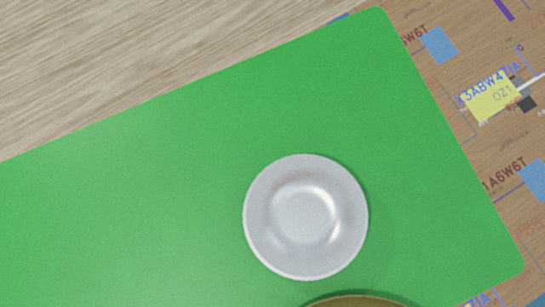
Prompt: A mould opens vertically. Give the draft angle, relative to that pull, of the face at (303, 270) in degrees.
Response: 32

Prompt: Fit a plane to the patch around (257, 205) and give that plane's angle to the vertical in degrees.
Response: 39

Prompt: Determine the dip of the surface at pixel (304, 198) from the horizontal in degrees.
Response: 0

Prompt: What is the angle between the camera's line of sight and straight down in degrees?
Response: 12

